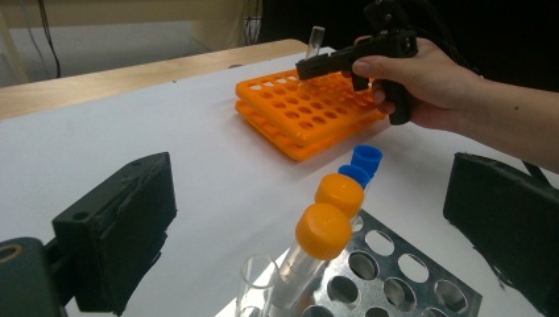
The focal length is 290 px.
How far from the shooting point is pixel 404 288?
0.533 feet

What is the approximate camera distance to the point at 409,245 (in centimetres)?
18.7

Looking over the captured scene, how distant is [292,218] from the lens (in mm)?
278

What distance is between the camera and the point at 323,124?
0.324 m

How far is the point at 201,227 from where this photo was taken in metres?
0.250

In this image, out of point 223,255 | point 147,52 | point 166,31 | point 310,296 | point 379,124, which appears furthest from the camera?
point 166,31

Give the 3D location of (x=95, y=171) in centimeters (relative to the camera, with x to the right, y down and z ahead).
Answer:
(-17.5, 1.2, 27.1)

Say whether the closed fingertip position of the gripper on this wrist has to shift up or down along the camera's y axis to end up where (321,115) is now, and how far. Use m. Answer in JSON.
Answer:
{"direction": "up", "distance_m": 0.052}

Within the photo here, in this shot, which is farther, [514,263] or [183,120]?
[183,120]

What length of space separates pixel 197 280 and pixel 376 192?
21.6 cm

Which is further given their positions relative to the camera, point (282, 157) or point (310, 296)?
point (282, 157)

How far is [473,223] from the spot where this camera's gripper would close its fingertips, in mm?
58

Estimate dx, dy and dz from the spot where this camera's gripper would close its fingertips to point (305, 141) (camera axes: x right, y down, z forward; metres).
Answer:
(0.017, -0.020, 0.192)

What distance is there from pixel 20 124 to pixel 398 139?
46.6 centimetres

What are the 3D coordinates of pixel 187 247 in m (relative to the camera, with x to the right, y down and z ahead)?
(-0.075, 0.073, 0.234)

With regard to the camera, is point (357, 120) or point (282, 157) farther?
point (357, 120)

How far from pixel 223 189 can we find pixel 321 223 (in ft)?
0.625

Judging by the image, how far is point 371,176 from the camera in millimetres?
159

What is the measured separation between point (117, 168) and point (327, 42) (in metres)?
1.275

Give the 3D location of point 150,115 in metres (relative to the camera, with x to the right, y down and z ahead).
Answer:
(-0.158, -0.053, 0.351)

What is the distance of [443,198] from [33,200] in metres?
0.418

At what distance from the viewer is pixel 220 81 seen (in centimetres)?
44.9

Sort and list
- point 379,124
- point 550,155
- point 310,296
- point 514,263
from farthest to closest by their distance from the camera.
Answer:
point 379,124, point 550,155, point 310,296, point 514,263

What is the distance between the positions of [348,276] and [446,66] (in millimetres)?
257

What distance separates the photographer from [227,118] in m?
0.379

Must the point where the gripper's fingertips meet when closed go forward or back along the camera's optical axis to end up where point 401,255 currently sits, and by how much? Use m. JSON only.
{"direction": "forward", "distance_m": 0.068}

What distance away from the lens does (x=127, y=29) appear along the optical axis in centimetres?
209.8
